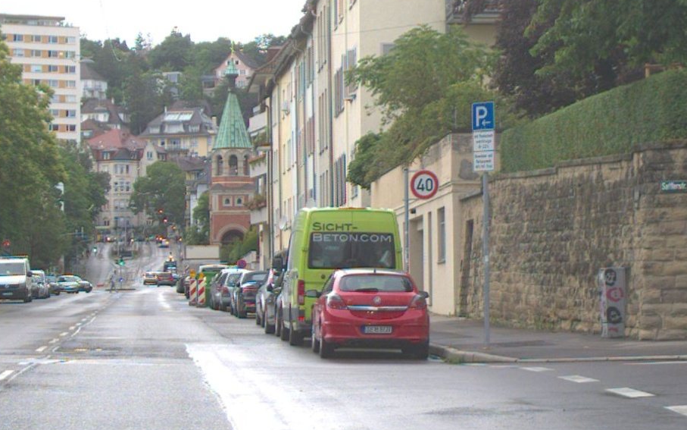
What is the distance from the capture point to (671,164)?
40.2 metres

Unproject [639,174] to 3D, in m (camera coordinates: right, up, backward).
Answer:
(4.91, 0.67, -43.47)

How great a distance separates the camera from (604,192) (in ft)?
154

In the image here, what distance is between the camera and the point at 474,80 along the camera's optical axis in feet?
222

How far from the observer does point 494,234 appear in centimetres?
6295

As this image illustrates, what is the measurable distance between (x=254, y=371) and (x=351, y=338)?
18.0 ft

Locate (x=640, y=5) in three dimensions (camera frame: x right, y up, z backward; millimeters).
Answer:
(4797, 3358, -42437)

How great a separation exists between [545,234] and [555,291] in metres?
2.70

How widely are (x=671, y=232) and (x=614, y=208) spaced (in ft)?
17.9

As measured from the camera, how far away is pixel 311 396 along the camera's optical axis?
2747 cm

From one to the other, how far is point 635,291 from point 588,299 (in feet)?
19.9

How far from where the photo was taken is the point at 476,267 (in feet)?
209

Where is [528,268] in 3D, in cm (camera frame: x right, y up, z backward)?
(390, -114, -5517)

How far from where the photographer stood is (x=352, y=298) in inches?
1589

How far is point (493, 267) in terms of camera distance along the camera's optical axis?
62942 mm

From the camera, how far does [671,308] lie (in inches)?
1570
